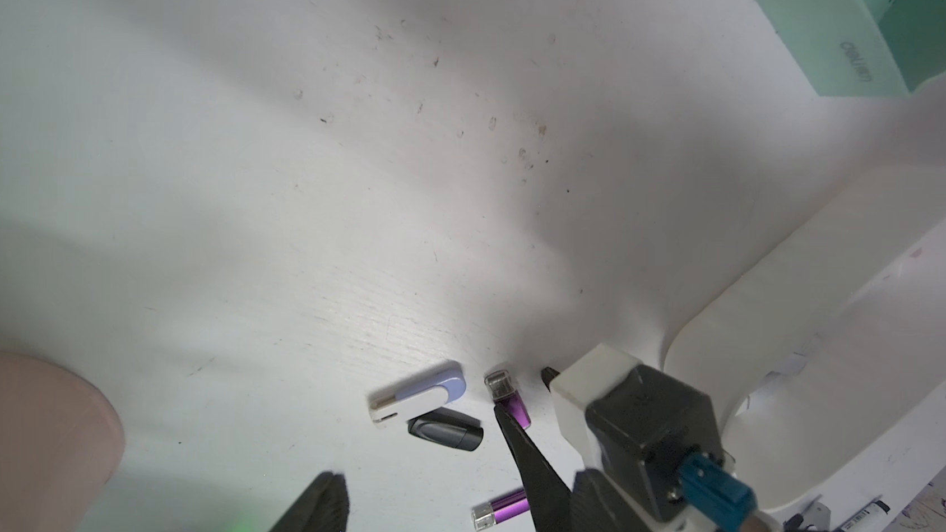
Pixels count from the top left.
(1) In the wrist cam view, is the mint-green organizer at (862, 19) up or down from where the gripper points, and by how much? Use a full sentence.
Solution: In gripper coordinates, the vertical delta from the gripper's pointing axis to the mint-green organizer at (862, 19) is 10.8 centimetres up.
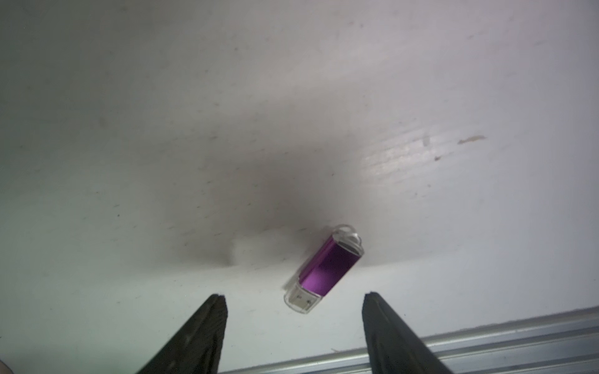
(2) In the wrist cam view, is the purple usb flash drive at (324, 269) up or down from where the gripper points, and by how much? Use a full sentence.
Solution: In gripper coordinates, the vertical delta from the gripper's pointing axis to the purple usb flash drive at (324, 269) is 0.6 centimetres up.
